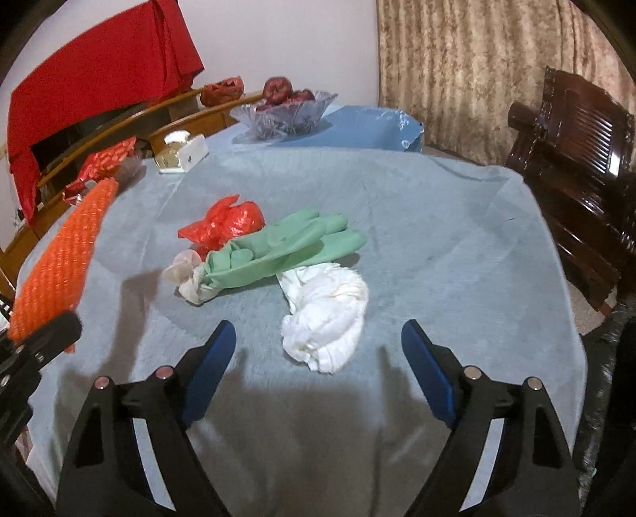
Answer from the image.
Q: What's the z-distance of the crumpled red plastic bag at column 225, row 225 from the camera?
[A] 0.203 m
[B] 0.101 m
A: [A] 0.203 m
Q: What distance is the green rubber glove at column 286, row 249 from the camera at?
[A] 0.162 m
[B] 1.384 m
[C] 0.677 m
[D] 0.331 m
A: [A] 0.162 m
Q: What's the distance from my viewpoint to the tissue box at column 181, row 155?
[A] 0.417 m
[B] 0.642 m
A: [A] 0.417 m
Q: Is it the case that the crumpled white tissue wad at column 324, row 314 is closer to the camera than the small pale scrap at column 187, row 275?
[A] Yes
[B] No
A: [A] Yes
